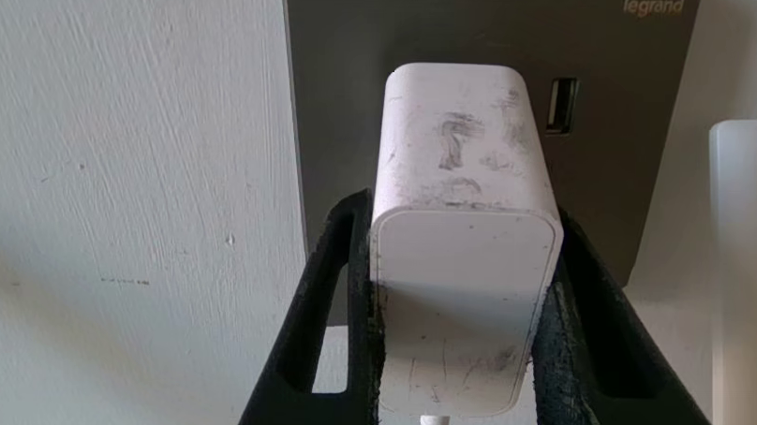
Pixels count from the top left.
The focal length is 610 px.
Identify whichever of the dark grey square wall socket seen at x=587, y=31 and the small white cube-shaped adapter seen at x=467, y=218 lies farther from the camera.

The dark grey square wall socket

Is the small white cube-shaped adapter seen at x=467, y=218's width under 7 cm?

Yes

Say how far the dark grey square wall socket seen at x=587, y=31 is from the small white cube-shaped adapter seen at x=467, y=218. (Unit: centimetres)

6.1 cm

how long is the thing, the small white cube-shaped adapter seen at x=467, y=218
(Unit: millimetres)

70 mm

